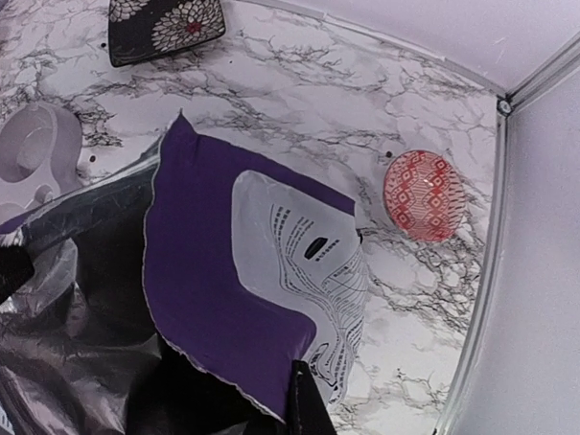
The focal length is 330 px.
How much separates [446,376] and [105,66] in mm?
711

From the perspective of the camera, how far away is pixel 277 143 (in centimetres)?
44.3

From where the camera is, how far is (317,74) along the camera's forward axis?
18.53 inches

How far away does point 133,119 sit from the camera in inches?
17.07

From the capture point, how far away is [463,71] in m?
0.51

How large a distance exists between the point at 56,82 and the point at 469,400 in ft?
2.78

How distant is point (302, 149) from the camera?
444 millimetres

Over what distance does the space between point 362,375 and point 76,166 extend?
0.50m

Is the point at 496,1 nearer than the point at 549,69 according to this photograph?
Yes

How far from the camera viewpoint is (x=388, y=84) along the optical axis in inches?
18.85

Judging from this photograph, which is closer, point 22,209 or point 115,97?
point 22,209

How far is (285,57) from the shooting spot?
47.3 centimetres

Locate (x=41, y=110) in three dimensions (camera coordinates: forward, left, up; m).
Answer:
(0.380, 0.372, 0.158)

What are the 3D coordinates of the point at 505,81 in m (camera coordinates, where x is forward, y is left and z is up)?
(0.502, -0.413, 0.256)

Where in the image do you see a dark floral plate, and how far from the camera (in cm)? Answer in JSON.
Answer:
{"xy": [163, 22], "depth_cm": 46.2}

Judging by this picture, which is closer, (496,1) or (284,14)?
(496,1)

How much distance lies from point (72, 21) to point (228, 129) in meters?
0.42

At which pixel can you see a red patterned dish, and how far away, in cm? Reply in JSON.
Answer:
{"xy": [422, 194], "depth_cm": 43.5}

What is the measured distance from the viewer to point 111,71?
447 millimetres
